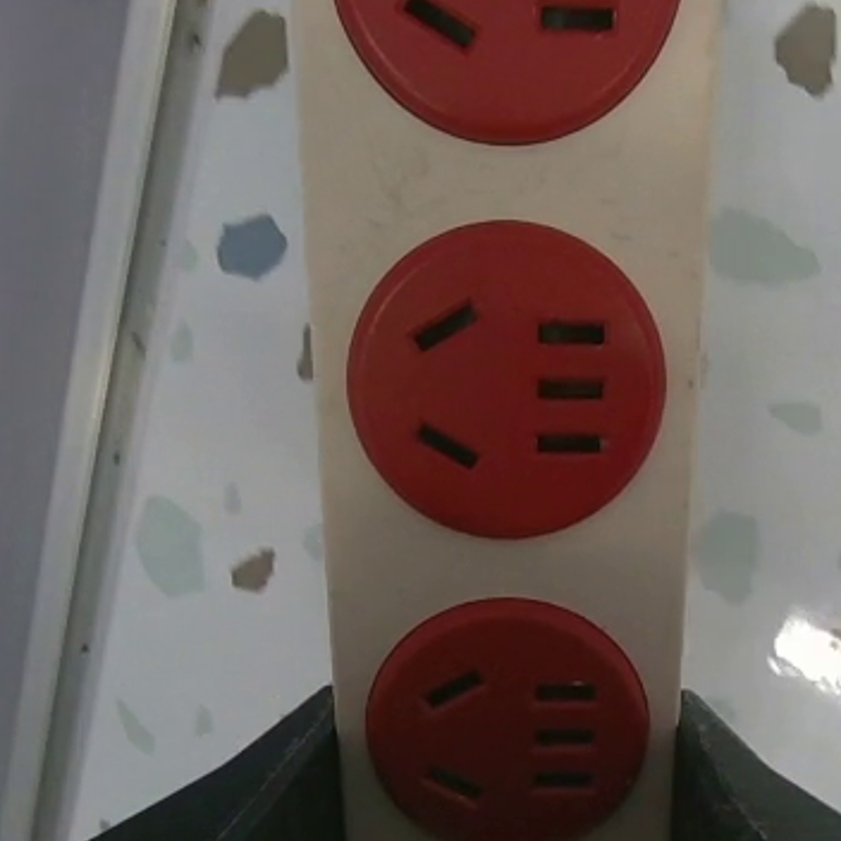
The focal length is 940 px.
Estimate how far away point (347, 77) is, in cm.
9.6
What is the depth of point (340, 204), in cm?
10.0
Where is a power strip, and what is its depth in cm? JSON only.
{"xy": [507, 125], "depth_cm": 9.7}
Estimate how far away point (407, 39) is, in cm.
9.3
